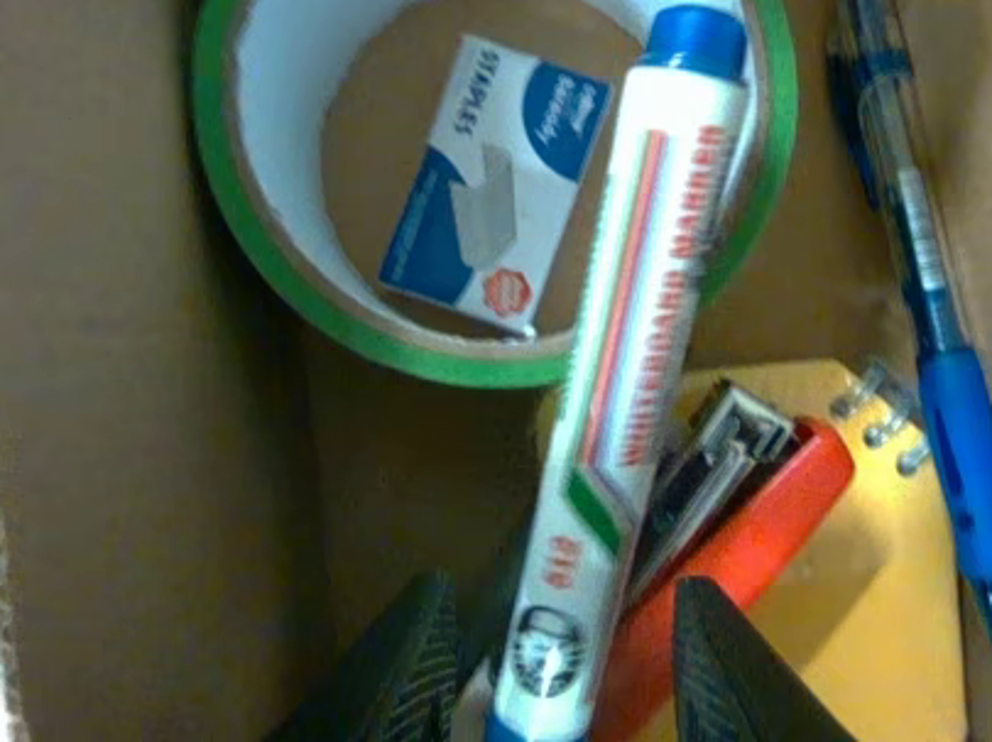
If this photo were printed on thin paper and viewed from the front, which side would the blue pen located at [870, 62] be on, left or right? right
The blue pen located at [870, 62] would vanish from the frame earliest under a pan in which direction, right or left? left
